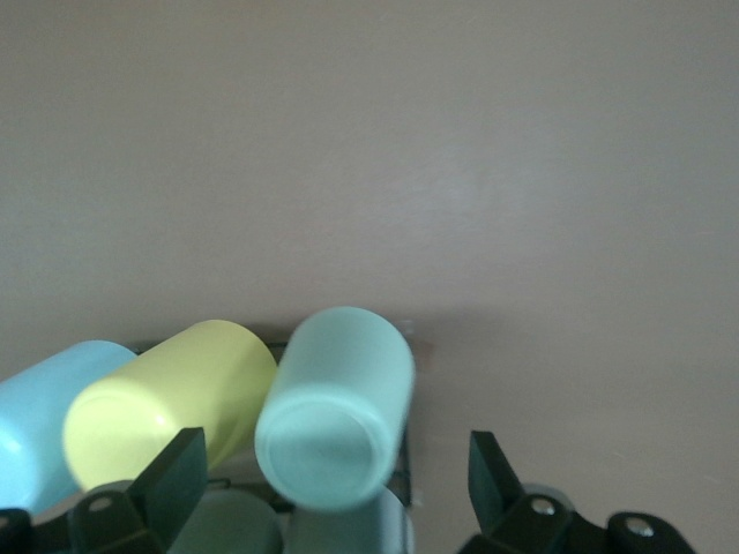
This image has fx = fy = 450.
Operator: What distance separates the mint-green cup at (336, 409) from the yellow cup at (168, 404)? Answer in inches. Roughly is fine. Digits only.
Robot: 3
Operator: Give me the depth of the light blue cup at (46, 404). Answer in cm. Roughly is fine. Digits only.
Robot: 20
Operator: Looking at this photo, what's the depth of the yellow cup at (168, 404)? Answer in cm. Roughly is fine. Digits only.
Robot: 18
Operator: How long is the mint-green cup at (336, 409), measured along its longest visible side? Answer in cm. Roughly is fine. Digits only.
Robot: 10
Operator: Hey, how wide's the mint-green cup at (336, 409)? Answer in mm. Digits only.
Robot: 60
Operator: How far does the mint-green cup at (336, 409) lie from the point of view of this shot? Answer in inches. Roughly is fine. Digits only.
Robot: 7
